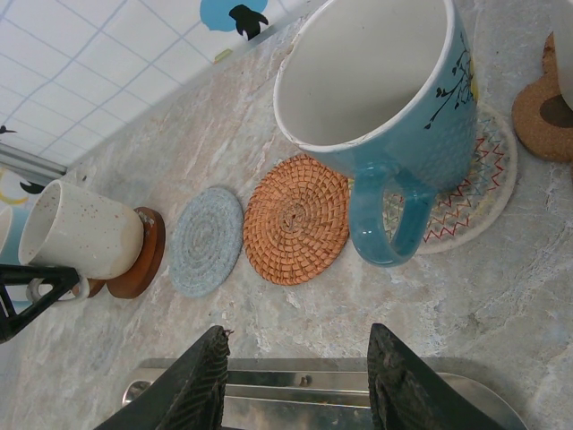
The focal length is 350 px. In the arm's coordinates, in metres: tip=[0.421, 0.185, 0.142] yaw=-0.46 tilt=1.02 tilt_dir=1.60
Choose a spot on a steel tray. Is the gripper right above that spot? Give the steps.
Steel tray: at (315, 414)
Where the gripper would land: (443, 351)
Error right in the image ≈ -0.085 m
Error up in the image ≈ -0.035 m
Image right, in the arm's axes = (cos(yaw), sin(yaw)) = (cos(-0.46), sin(-0.46)) = (0.896, -0.444)
Image up, in the arm's axes = (-sin(yaw), cos(yaw)) = (0.444, 0.896)
Move = error right × image right + error up × image up = -0.085 × (0.896, -0.444) + (-0.035) × (0.444, 0.896) = (-0.092, 0.006) m
Goal = tip + move = (0.421, 0.185) + (-0.092, 0.006) = (0.329, 0.191) m
Length of the move = √((-0.092)² + 0.006²) = 0.092 m
Lined up (within 0.02 m)? 0.092 ≥ 0.02, so no
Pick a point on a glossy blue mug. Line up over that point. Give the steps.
Glossy blue mug: at (394, 98)
Where the gripper would land: (443, 351)
Error right in the image ≈ 0.009 m, after correcting for the viewing angle (in raw pixels, the point is left of the landing spot)
Error up in the image ≈ 0.133 m
Image right, in the arm's axes = (cos(yaw), sin(yaw)) = (cos(-0.46), sin(-0.46)) = (0.896, -0.444)
Image up, in the arm's axes = (-sin(yaw), cos(yaw)) = (0.444, 0.896)
Move = error right × image right + error up × image up = 0.009 × (0.896, -0.444) + 0.133 × (0.444, 0.896) = (0.067, 0.115) m
Goal = tip + move = (0.421, 0.185) + (0.067, 0.115) = (0.488, 0.300) m
Length of the move = √(0.067² + 0.115²) = 0.133 m
Already lined up (within 0.02 m)? 0.133 ≥ 0.02, so no
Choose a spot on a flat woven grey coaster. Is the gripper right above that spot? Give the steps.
Flat woven grey coaster: at (208, 240)
Where the gripper would land: (443, 351)
Error right in the image ≈ -0.198 m
Error up in the image ≈ 0.103 m
Image right, in the arm's axes = (cos(yaw), sin(yaw)) = (cos(-0.46), sin(-0.46)) = (0.896, -0.444)
Image up, in the arm's axes = (-sin(yaw), cos(yaw)) = (0.444, 0.896)
Move = error right × image right + error up × image up = -0.198 × (0.896, -0.444) + 0.103 × (0.444, 0.896) = (-0.132, 0.180) m
Goal = tip + move = (0.421, 0.185) + (-0.132, 0.180) = (0.289, 0.365) m
Length of the move = √((-0.132)² + 0.180²) = 0.223 m
Lined up (within 0.02 m)? 0.223 ≥ 0.02, so no
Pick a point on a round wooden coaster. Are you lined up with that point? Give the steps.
Round wooden coaster: at (148, 255)
Where the gripper would land: (443, 351)
Error right in the image ≈ -0.292 m
Error up in the image ≈ 0.102 m
Image right, in the arm's axes = (cos(yaw), sin(yaw)) = (cos(-0.46), sin(-0.46)) = (0.896, -0.444)
Image up, in the arm's axes = (-sin(yaw), cos(yaw)) = (0.444, 0.896)
Move = error right × image right + error up × image up = -0.292 × (0.896, -0.444) + 0.102 × (0.444, 0.896) = (-0.216, 0.221) m
Goal = tip + move = (0.421, 0.185) + (-0.216, 0.221) = (0.205, 0.406) m
Length of the move = √((-0.216)² + 0.221²) = 0.309 m
Lined up (within 0.02 m)? 0.309 ≥ 0.02, so no
